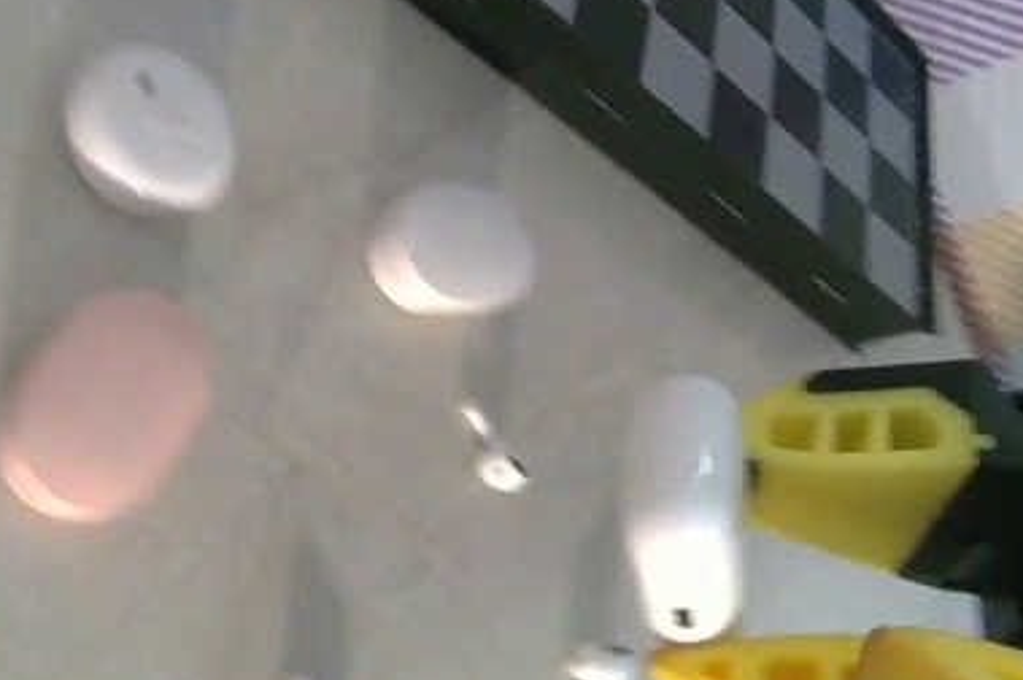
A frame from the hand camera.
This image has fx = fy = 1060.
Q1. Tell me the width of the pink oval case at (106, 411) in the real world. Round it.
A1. 4 centimetres or so.

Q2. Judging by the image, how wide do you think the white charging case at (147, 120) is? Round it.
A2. Best guess: 5 centimetres.

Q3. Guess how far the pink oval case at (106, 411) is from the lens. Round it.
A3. 25 centimetres.

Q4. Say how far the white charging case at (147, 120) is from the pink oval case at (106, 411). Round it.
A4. ~8 centimetres

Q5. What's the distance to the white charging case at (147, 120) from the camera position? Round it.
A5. About 29 centimetres.

